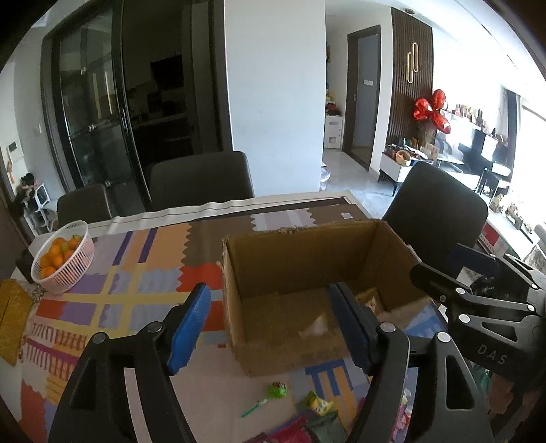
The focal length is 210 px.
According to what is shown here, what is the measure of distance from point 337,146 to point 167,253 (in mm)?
3537

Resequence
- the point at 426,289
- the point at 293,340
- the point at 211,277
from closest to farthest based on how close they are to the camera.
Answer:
the point at 426,289 → the point at 293,340 → the point at 211,277

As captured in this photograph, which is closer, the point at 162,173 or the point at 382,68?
the point at 162,173

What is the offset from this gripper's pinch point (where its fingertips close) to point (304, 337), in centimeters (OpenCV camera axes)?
(2.9, 5.5, 3.0)

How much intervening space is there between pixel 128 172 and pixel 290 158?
1241mm

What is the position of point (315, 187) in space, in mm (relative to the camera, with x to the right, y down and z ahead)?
(338, -332, 1521)

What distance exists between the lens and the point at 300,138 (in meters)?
1.265

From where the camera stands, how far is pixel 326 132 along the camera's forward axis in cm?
316.1

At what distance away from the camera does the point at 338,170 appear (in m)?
2.608

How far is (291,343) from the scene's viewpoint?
0.159m

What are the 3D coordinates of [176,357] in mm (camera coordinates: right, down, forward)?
(-39, 52, 68)

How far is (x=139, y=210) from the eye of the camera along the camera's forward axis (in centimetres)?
155.9

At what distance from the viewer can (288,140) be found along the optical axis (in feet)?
4.144

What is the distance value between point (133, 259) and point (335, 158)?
3128mm

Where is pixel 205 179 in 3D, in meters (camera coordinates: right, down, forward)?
(-0.226, -0.182, 0.690)

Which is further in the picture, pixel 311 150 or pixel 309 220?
pixel 311 150

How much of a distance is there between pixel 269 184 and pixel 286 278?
1193 mm

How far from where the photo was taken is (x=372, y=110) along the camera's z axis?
2562 mm

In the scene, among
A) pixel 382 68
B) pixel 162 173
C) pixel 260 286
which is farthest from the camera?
pixel 382 68

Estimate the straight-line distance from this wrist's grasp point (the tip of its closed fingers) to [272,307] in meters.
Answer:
0.226

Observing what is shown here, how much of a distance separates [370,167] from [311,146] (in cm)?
163.7

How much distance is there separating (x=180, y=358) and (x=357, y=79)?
12.279 ft

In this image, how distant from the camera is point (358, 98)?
270.1cm

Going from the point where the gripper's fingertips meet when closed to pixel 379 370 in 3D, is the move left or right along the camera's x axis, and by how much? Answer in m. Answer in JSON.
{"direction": "right", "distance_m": 0.039}

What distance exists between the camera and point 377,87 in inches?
73.77

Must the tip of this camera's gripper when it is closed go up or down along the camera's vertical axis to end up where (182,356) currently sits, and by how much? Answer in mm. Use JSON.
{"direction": "down", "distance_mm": 19}

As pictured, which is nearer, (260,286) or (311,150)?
(260,286)
